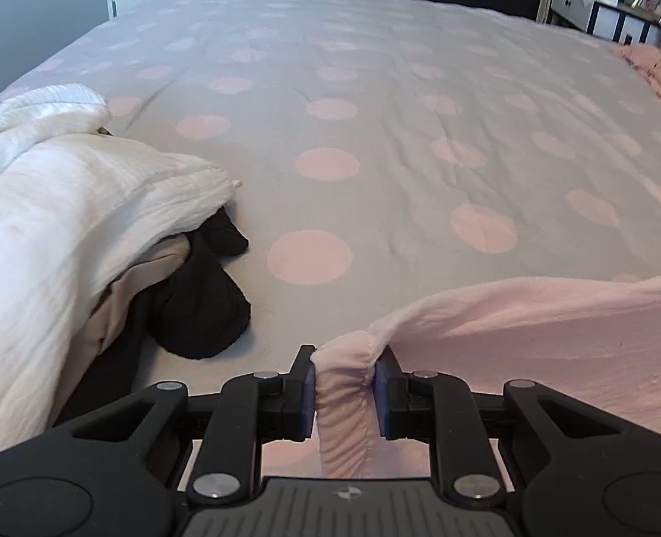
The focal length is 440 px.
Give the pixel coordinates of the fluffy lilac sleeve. Not visible
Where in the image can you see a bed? [376, 104]
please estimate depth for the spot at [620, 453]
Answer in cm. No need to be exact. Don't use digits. Six centimetres
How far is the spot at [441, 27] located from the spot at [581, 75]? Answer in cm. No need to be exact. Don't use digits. Thirty-seven centimetres
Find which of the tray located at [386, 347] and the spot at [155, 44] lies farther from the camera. Not in the image
